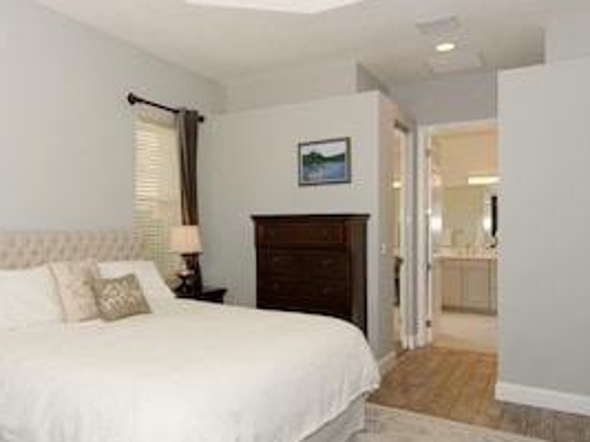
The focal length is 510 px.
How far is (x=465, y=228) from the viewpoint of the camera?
939 cm

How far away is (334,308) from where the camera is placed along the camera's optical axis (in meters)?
4.45

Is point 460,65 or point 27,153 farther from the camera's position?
point 460,65

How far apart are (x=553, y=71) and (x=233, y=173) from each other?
2.89m

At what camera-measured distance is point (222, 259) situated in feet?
17.3

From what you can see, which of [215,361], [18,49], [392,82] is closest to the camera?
[215,361]

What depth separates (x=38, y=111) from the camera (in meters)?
3.53

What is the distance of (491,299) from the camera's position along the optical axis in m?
8.34

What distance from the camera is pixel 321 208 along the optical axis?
492cm

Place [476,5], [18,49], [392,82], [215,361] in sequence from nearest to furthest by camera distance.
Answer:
[215,361] < [18,49] < [476,5] < [392,82]

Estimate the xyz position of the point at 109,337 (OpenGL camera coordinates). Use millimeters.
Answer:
(-1007, -614, -2541)

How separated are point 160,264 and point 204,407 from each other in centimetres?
320

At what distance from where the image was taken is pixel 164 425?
1698mm

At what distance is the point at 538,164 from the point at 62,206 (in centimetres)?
372

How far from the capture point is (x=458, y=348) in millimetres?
6014

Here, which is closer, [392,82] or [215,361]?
[215,361]

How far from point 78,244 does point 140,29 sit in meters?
1.84

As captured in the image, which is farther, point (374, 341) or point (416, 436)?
point (374, 341)

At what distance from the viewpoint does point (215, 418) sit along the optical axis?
1840 millimetres

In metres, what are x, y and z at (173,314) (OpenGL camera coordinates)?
(-0.85, -0.63, -3.28)

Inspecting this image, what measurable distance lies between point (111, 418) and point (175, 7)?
9.86 feet

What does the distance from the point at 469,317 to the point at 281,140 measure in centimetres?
472

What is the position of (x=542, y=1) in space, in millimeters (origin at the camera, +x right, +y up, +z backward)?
(1705, 1580, -3952)
